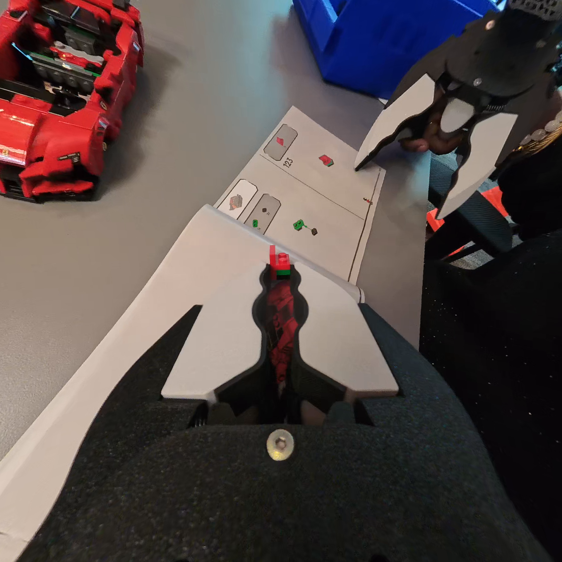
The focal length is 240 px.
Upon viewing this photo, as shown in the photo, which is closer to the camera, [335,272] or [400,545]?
[400,545]

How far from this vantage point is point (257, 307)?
95mm

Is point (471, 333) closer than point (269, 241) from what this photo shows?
No

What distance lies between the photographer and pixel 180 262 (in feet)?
0.452

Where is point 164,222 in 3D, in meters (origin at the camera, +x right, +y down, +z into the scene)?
(-0.078, -0.039, 0.157)

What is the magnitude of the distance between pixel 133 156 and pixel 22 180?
64mm

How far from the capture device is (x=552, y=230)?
0.952ft

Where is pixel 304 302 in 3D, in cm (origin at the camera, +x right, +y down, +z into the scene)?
(1.0, 0.9, 9.7)

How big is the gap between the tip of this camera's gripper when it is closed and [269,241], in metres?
0.025

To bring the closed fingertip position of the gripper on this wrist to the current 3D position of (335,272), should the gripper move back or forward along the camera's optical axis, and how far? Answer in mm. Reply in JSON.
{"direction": "forward", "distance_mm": 45}

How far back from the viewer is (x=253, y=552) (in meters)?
0.037

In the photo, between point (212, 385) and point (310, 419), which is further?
point (310, 419)

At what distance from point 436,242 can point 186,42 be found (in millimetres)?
474

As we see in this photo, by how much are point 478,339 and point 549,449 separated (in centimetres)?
7.6

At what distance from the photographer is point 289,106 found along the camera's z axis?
25.5 centimetres

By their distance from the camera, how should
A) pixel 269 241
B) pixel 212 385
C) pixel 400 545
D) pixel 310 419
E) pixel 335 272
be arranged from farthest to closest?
pixel 335 272
pixel 269 241
pixel 310 419
pixel 212 385
pixel 400 545

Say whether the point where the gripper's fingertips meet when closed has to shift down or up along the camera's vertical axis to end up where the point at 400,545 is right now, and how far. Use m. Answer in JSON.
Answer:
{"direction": "down", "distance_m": 0.051}

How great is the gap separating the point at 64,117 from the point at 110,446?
0.172m

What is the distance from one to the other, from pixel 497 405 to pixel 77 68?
0.367 m

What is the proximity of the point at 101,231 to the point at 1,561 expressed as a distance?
0.469 ft

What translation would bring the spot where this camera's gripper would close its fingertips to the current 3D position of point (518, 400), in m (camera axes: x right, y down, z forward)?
(0.167, 0.092, 0.021)

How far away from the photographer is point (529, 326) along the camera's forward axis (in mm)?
181

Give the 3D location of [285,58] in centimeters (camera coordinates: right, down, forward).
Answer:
(0.6, -27.5, 29.1)

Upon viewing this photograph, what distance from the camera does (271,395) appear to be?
13.4 centimetres

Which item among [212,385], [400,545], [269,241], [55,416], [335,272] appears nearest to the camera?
[400,545]

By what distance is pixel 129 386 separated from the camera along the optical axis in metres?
0.066

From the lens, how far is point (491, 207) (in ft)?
1.326
